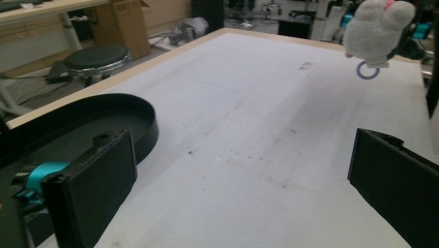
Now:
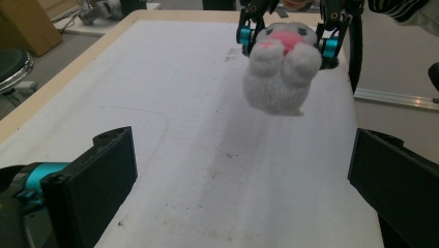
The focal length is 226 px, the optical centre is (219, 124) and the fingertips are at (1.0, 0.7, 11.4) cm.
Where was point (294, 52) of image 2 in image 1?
[393, 5]
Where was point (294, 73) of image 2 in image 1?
[390, 18]
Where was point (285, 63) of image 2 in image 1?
[384, 13]
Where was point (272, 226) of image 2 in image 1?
[327, 188]
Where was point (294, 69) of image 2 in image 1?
[391, 15]
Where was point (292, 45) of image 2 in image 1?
[391, 4]
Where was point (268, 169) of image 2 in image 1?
[330, 149]
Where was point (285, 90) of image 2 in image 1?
[380, 30]
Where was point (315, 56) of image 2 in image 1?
[410, 7]
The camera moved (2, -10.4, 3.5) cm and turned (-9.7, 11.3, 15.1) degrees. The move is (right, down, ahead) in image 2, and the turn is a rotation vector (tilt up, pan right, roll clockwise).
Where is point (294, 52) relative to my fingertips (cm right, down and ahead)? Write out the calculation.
Match in image 1: (393, 5)
Lens distortion: small
With the camera's turn undone = (393, 5) rotated by (9.7, -11.3, -15.1) degrees = (307, -69)
Shift in y = -69 - 52 = -121 px
Pixels from centre = -69 - 124 = -193 px
Depth = (focal length · move down - pixels from centre · move ahead) / shift = (226 · (-10.4) - (-193) · 3.5) / (-121) = (-2350.4 - (-675.5)) / (-121) = -1674.9 / (-121) = 13.8 cm
Right of the camera = (x - centre x) · depth / focal length = (294 - 219) · 13.8 / 226 = 4.6 cm
Down from the camera = (y - centre y) · depth / focal length = (52 - 124) · 13.8 / 226 = -4.4 cm
Offset = (right, down, depth) - fingertips = (4.6, -4.4, 13.8) - (1.0, 0.7, 11.4) = (3.6, -5.1, 2.4) cm
Between the fingers? no
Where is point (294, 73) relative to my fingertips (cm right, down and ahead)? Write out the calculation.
Match in image 1: (390, 18)
Lens distortion: small
With the camera's turn undone = (390, 18) rotated by (9.7, -11.3, -15.1) degrees = (306, -54)
Shift in y = -54 - 73 = -127 px
Pixels from centre = -54 - 124 = -178 px
Depth = (focal length · move down - pixels from centre · move ahead) / shift = (226 · (-10.4) - (-178) · 3.5) / (-127) = (-2350.4 - (-623)) / (-127) = -1727.4 / (-127) = 13.6 cm
Right of the camera = (x - centre x) · depth / focal length = (294 - 219) · 13.6 / 226 = 4.5 cm
Down from the camera = (y - centre y) · depth / focal length = (73 - 124) · 13.6 / 226 = -3.1 cm
Offset = (right, down, depth) - fingertips = (4.5, -3.1, 13.6) - (1.0, 0.7, 11.4) = (3.5, -3.8, 2.2) cm
Between the fingers? no
